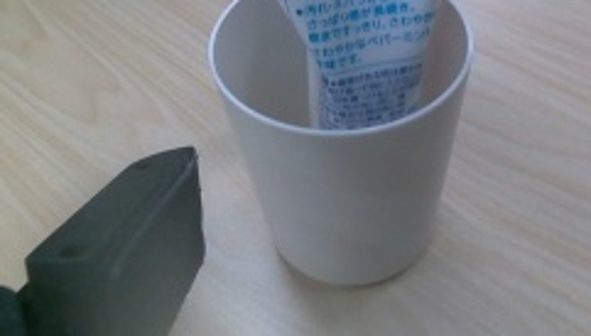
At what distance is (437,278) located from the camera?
0.677 ft

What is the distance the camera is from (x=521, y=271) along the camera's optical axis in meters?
0.20

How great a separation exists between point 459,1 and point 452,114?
0.645 feet

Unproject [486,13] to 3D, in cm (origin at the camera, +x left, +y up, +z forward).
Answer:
(-11.3, 9.1, 30.0)

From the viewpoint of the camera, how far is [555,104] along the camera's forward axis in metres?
0.25

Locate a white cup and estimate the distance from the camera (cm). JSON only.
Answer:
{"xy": [346, 158], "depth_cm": 13.6}

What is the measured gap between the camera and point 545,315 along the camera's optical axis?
0.19 metres

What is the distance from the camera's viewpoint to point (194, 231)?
0.315 feet

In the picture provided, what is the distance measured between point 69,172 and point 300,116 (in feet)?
0.40

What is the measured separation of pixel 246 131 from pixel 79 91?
0.610ft

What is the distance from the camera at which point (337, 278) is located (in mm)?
202

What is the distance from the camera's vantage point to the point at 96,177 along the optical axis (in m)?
0.26

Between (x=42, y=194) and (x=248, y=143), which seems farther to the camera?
(x=42, y=194)

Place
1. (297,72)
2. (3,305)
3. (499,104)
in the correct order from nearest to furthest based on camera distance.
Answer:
(3,305), (297,72), (499,104)

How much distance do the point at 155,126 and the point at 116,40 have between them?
80 mm

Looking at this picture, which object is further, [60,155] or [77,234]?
[60,155]

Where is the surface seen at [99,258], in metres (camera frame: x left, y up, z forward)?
(0.023, -0.011, 0.068)

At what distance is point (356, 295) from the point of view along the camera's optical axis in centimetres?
20.7
